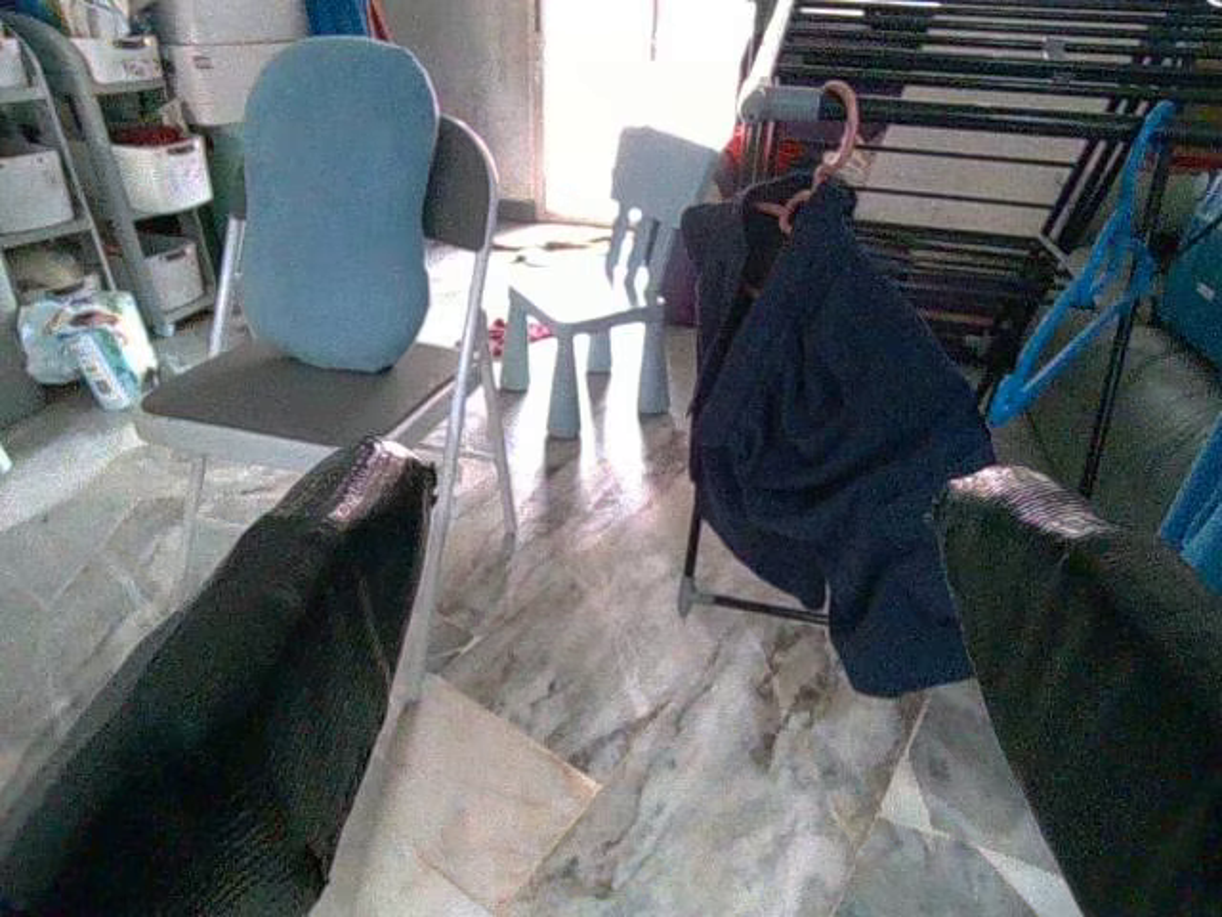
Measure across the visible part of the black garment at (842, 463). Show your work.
Actual size ≈ 39.5 cm
Opposite edges: (830, 186), (852, 682)
Size in the image = sqrt((852 - 830)^2 + (682 - 186)^2) = 496 px
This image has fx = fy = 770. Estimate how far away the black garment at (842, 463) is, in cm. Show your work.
Depth = focal length * actual size / size in the image = 770 * 39.5 / 496 = 61.3 cm
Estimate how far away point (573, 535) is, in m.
1.371
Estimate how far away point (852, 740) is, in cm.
103.0
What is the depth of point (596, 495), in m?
1.476
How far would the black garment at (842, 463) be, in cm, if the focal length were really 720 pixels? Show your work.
Depth = focal length * actual size / size in the image = 720 * 39.5 / 496 = 57.3 cm
